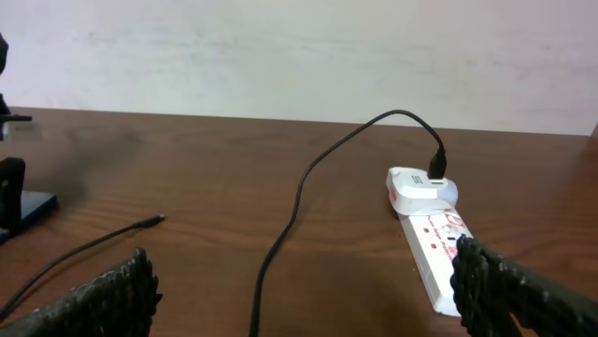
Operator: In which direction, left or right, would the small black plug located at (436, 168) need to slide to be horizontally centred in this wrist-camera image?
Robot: left
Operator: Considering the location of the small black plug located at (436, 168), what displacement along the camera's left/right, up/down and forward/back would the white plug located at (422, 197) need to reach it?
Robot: right by 21mm; up by 30mm; forward by 12mm
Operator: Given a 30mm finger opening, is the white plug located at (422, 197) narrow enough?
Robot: no
